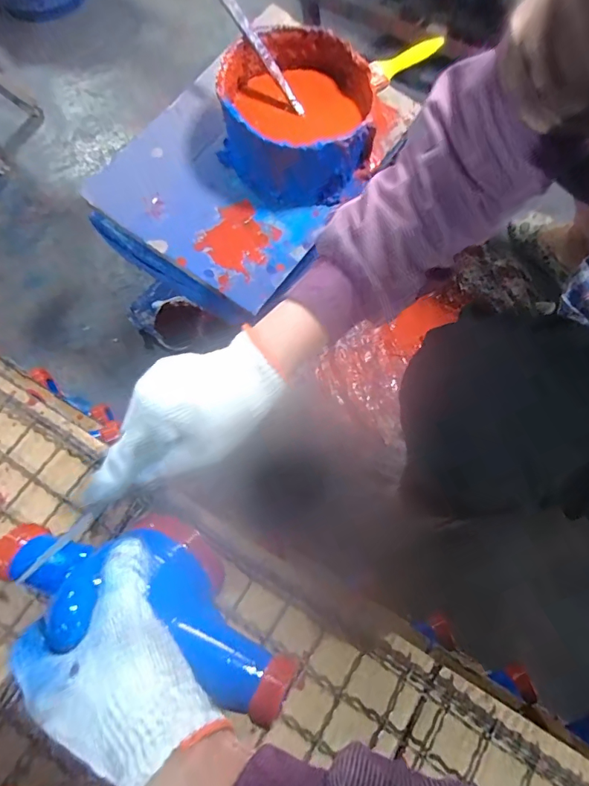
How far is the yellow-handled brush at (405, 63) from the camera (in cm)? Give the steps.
Opposite edges: (371, 84), (444, 35)
Real size parallel to the image plane: about 11.9 cm
Size in pixels = sqrt((444 - 371)^2 + (84 - 35)^2) = 88 px
Focal length: about 440 px
Depth = focal length * real size / size in pixels = 440 * 11.9 / 88 = 59.5 cm
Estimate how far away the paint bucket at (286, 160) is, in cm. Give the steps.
Opposite edges: (294, 25), (294, 207)
Real size parallel to the image plane: about 21.1 cm
Size in pixels = 207 - 25 = 182 px
Depth = focal length * real size / size in pixels = 440 * 21.1 / 182 = 51.0 cm
